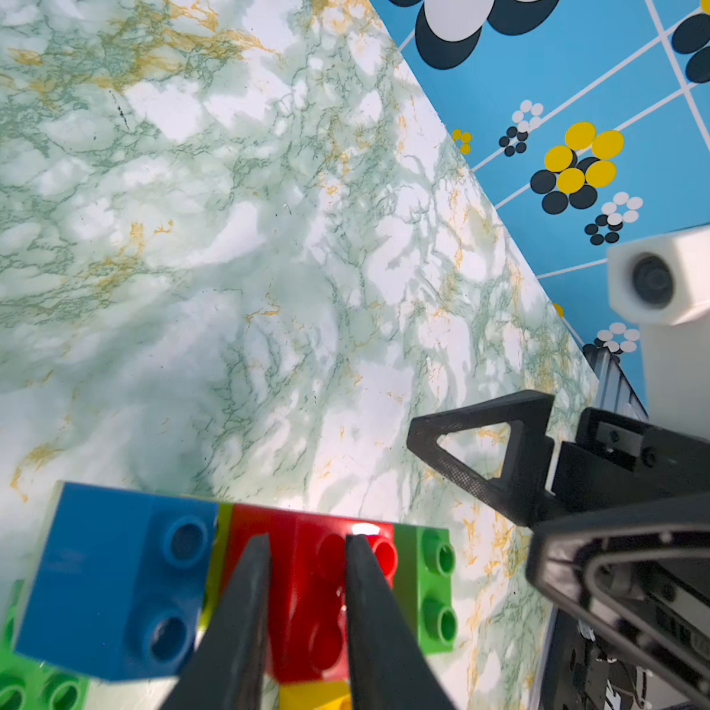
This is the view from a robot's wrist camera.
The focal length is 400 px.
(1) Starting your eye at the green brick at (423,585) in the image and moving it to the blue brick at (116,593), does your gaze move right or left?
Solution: Left
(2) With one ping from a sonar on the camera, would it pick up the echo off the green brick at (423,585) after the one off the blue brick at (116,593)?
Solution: Yes
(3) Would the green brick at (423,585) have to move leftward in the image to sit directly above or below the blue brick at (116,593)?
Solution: Yes
